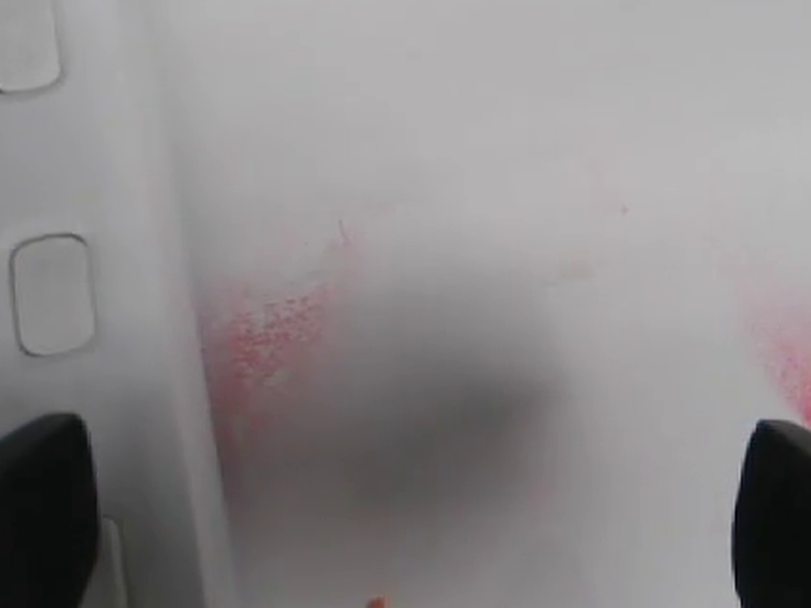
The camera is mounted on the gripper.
[request] Along the viewing direction, how far away is the switch at pixel (x=50, y=266)?
1. 6 in
2. 10 in
3. 3 in
4. 2 in
[reply] 1
